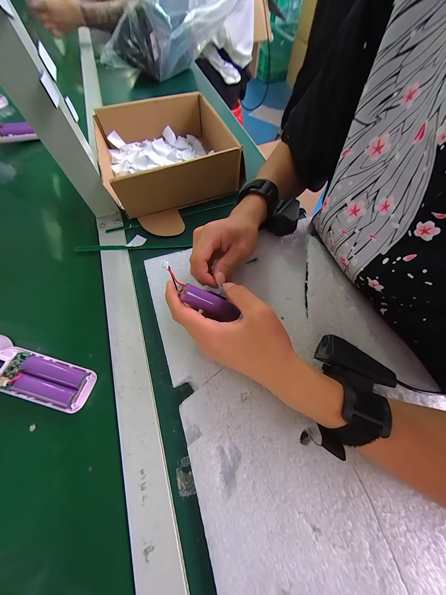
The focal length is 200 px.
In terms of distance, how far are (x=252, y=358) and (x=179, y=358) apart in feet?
0.32

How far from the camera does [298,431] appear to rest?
0.20 meters

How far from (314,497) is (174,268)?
0.943 ft

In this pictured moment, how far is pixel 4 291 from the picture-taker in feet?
1.70

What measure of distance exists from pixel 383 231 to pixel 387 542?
27.6cm

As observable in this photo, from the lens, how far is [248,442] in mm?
199

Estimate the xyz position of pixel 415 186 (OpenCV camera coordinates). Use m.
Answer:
(0.159, -0.091, 0.163)

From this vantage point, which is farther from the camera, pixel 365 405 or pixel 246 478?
pixel 246 478

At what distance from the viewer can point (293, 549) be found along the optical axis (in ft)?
0.54

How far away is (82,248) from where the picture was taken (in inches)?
12.10

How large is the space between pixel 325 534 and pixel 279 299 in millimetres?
222

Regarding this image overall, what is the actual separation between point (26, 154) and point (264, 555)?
0.76 meters

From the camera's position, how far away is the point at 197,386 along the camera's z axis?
0.22 m

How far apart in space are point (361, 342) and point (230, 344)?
0.17 meters

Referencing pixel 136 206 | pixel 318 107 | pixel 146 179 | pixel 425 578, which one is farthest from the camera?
pixel 136 206

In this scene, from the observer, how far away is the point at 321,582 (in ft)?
0.52

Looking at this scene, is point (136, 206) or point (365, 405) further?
point (136, 206)

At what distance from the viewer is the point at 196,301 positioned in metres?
0.20

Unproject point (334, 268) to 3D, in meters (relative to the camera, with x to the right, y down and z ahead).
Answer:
(0.152, -0.040, 0.270)

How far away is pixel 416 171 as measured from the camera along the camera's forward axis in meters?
0.16

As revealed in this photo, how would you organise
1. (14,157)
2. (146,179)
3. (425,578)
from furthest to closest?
1. (14,157)
2. (146,179)
3. (425,578)

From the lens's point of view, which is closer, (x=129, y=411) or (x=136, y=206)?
(x=129, y=411)

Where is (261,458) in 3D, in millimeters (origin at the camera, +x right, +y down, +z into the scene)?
(38, 157, 194)
